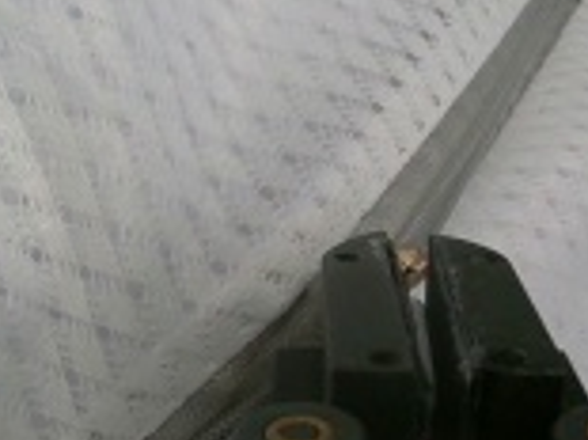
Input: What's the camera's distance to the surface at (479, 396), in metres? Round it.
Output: The surface at (479, 396) sits about 0.07 metres away.
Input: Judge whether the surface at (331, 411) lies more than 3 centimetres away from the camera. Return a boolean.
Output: True
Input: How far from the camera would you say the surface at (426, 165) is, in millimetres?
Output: 150 millimetres or so.
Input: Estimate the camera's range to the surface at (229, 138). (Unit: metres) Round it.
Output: Looks like 0.13 metres.
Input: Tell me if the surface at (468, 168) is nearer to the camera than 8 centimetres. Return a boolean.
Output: False
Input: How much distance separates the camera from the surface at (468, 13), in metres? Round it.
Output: Close to 0.17 metres.
